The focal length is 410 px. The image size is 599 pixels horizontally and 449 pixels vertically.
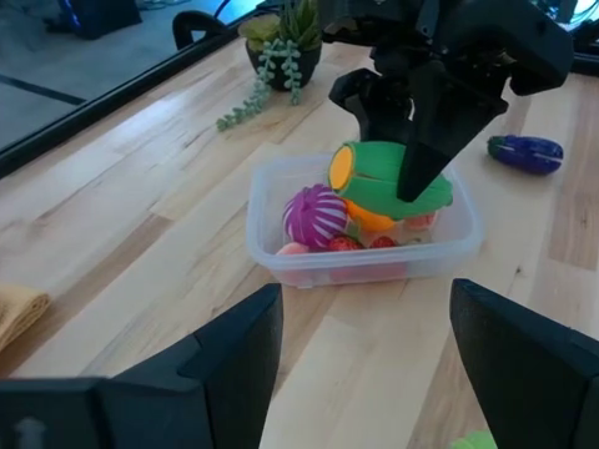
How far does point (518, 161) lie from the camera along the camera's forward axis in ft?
1.293

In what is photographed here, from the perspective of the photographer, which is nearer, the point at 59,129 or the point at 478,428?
the point at 478,428

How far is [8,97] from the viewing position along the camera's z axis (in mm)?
2724

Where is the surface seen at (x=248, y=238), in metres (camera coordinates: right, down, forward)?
(-0.036, 0.010, 0.297)

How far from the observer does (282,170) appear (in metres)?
0.357

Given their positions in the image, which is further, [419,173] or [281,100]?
[281,100]

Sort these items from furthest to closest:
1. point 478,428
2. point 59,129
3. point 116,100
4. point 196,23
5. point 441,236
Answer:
point 196,23 > point 116,100 > point 59,129 > point 441,236 > point 478,428

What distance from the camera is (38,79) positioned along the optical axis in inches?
114.21

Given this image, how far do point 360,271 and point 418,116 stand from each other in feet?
0.379

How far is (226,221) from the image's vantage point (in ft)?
1.284

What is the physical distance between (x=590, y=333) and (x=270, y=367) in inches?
11.25

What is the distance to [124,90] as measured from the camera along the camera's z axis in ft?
1.891

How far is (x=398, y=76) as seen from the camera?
280 millimetres

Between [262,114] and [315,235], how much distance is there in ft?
0.861

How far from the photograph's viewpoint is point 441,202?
28.1 centimetres

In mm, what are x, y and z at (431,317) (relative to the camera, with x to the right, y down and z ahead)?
(99, 70, 296)

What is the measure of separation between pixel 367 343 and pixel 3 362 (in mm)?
265
